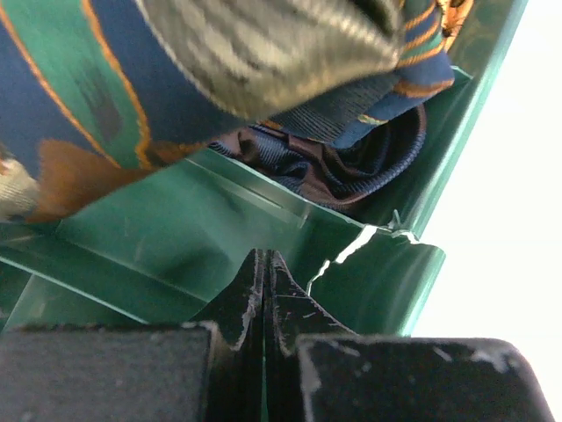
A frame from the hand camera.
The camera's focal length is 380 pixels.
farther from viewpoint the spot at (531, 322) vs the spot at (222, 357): The spot at (531, 322)
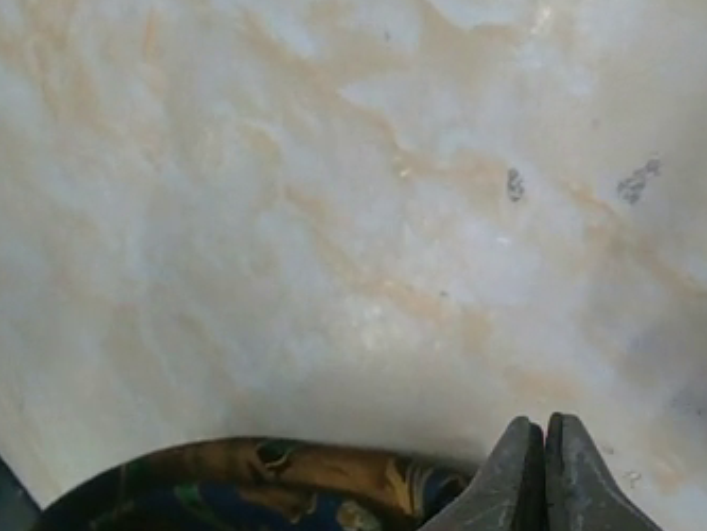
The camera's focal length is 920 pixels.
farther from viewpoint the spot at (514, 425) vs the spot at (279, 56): The spot at (279, 56)
